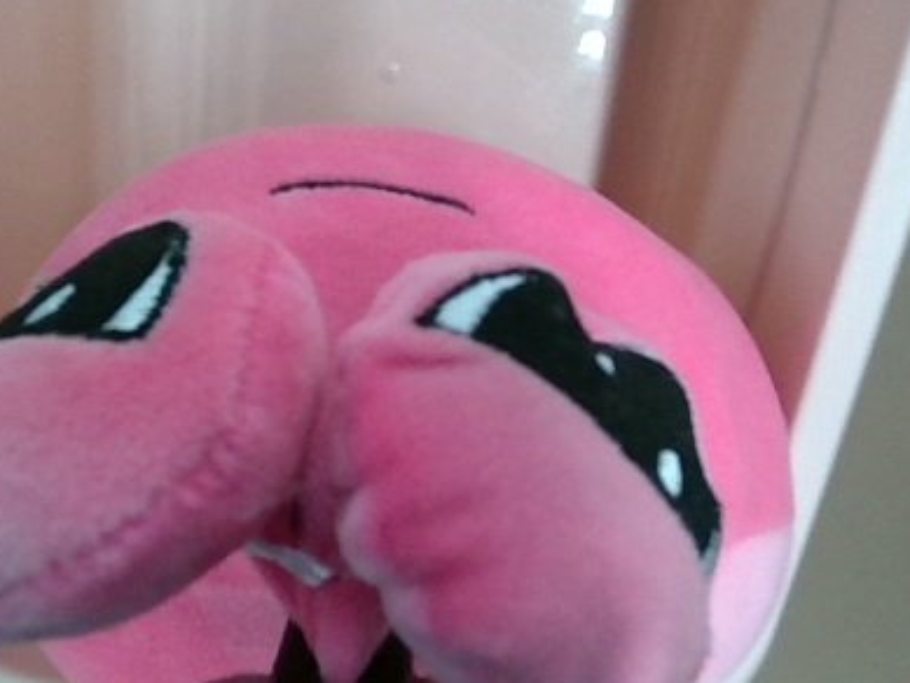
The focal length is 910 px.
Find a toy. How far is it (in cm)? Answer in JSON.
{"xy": [354, 382], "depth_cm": 10.4}
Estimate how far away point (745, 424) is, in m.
0.169
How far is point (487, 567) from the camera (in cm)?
9.2
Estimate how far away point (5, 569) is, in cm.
9.0
